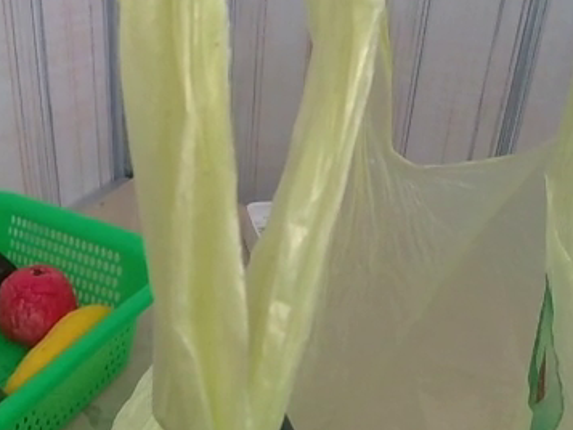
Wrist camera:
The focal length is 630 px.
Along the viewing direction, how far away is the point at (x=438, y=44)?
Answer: Around 70.5 centimeters.
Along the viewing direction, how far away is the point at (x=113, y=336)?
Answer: Around 43.2 centimeters.
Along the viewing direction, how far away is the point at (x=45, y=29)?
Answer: Around 68.6 centimeters.
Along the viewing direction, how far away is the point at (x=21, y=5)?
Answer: Around 64.2 centimeters.
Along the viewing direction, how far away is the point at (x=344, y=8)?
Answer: Around 8.1 centimeters.
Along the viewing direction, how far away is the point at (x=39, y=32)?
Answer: Around 67.5 centimeters.
